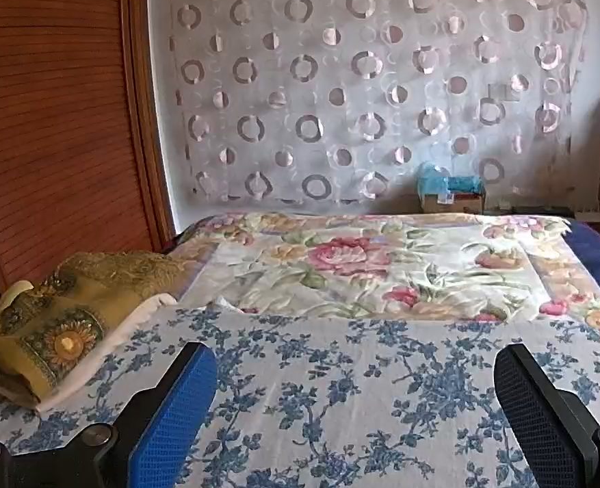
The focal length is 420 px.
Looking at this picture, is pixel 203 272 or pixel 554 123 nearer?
pixel 203 272

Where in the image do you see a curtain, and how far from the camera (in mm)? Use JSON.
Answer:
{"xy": [373, 72], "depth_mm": 1859}

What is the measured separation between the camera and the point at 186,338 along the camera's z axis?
438mm

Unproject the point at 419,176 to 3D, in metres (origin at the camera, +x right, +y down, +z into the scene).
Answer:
(0.569, -0.328, 1.980)

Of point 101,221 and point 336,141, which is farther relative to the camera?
point 336,141

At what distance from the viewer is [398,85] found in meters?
1.854

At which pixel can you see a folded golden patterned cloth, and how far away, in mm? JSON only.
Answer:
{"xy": [63, 326], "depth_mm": 399}

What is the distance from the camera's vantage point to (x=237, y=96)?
2053 mm

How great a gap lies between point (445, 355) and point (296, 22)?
189.6 cm

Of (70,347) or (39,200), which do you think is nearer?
(70,347)

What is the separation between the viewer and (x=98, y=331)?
16.20 inches

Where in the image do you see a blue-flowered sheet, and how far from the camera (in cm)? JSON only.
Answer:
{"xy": [358, 456], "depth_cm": 26.7}

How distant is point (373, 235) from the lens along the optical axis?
4.281 ft

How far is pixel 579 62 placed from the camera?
5.174 feet

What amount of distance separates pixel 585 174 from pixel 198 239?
1.809 m

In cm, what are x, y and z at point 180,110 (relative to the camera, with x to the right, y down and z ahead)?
(-65.8, -70.8, 215.6)

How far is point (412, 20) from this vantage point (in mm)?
1724

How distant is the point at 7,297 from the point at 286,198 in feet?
5.438

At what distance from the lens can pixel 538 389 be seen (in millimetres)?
82

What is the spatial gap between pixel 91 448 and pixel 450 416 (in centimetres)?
27.6
